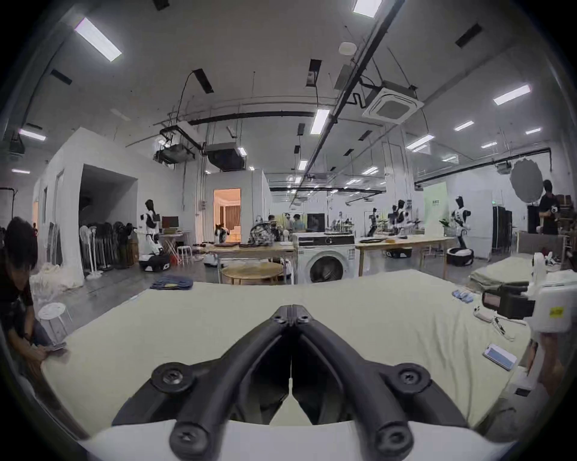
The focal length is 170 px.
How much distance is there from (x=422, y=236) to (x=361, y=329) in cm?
231.7

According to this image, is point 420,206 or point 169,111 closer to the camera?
point 169,111

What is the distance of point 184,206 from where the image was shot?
553.3 cm

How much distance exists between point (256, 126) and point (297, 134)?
2.038 meters

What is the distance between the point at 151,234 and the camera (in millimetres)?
2955

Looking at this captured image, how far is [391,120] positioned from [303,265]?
12.570ft

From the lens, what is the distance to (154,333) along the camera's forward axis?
1.455 ft

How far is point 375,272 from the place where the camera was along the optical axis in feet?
10.655

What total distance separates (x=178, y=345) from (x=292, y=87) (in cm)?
623.2

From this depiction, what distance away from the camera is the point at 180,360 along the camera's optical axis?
35.8 cm

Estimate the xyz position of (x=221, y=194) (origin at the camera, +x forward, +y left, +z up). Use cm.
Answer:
(664.2, 276.0, 148.8)

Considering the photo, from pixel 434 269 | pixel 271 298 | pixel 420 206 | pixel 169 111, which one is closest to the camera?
pixel 271 298

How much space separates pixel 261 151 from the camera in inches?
348.07

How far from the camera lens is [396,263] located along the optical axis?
368.3cm

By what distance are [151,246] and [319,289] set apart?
3.643 m

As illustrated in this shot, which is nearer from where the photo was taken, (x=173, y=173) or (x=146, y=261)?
(x=146, y=261)

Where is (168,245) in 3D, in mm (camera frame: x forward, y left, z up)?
(3883, 3253, -384)

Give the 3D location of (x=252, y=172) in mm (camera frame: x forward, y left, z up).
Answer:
(6467, 1438, 2342)

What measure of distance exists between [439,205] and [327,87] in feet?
16.542

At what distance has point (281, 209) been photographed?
8.951 m

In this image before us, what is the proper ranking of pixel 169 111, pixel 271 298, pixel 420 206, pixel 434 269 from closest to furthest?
pixel 271 298 < pixel 434 269 < pixel 169 111 < pixel 420 206

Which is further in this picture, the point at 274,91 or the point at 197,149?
the point at 197,149

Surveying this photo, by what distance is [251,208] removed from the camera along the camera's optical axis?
6.489m
